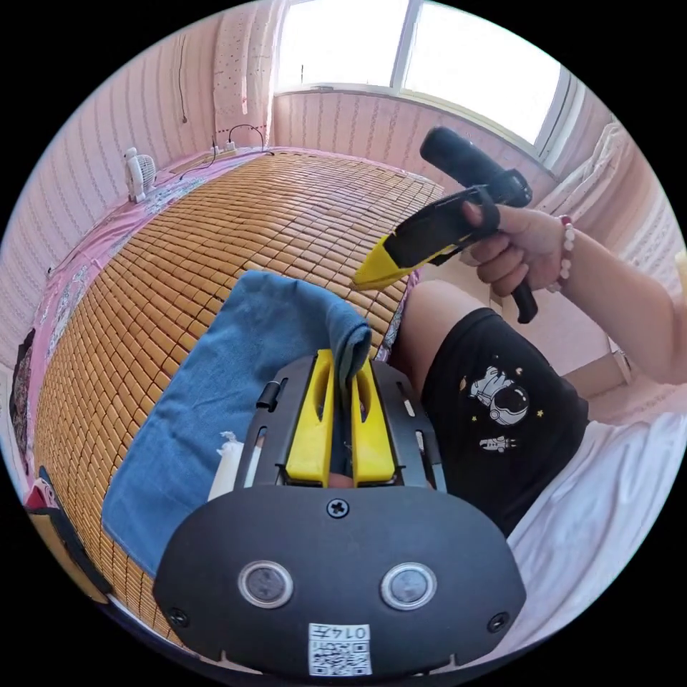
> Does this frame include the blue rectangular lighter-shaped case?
no
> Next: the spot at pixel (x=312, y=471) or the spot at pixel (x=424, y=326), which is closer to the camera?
the spot at pixel (x=312, y=471)
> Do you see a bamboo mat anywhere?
yes
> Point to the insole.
I don't see any insole in this image.
